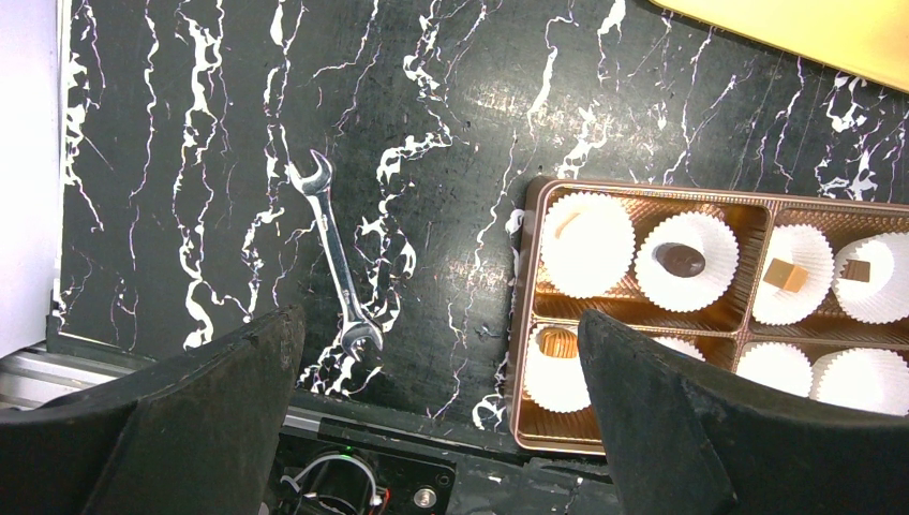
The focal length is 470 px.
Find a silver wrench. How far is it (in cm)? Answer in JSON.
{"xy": [361, 329], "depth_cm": 38.9}
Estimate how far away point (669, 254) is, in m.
0.35
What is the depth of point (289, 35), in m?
0.34
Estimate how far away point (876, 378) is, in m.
0.36
